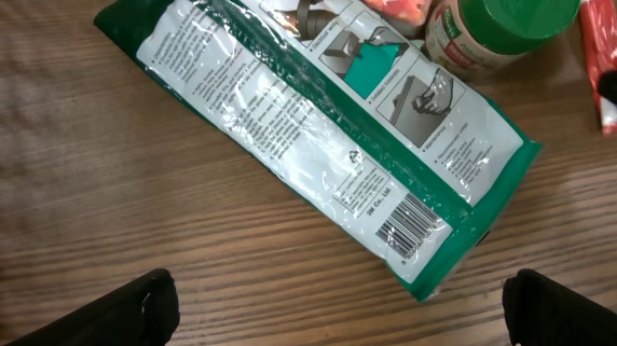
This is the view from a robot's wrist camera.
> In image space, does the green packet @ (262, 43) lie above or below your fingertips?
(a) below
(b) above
b
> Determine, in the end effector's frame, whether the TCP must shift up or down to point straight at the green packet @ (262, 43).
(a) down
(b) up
b
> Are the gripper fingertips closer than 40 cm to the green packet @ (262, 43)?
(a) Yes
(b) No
a
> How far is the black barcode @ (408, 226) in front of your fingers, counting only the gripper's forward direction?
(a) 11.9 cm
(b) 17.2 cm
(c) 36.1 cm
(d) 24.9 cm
a
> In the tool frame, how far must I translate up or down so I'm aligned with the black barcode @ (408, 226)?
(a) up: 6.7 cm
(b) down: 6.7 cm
b
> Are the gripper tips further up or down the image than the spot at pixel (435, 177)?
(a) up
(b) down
b
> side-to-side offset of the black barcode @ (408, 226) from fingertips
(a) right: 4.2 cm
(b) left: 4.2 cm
a
